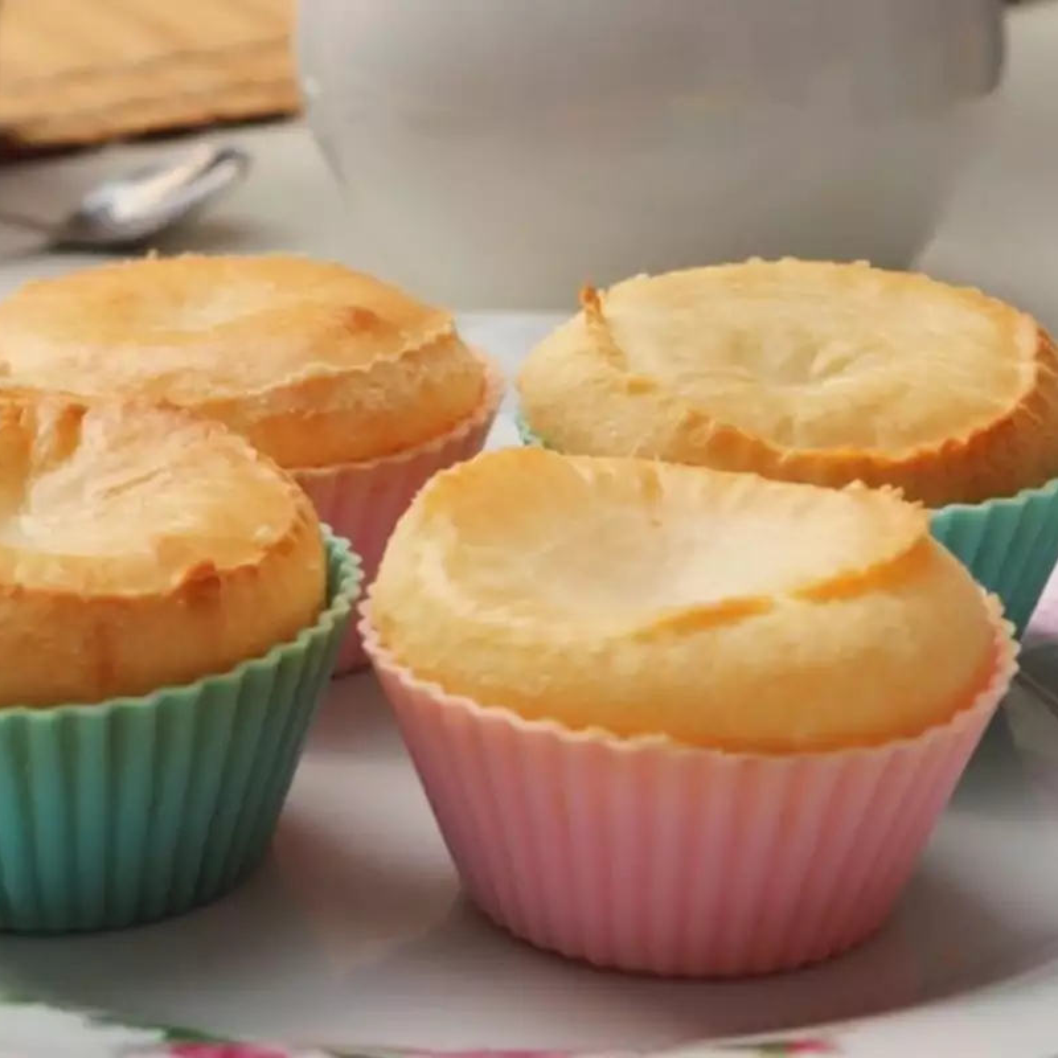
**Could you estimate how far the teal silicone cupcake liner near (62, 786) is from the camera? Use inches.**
The teal silicone cupcake liner near (62, 786) sits about 15.9 inches away.

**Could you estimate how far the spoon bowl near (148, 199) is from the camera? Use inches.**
The spoon bowl near (148, 199) sits about 25.3 inches away.

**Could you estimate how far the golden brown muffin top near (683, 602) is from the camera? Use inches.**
The golden brown muffin top near (683, 602) sits about 15.9 inches away.

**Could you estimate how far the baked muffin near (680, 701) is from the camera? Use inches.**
The baked muffin near (680, 701) sits about 15.4 inches away.

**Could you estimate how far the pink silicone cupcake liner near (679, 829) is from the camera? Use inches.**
The pink silicone cupcake liner near (679, 829) sits about 15.7 inches away.

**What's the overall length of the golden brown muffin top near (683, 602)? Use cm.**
around 6.8 centimeters

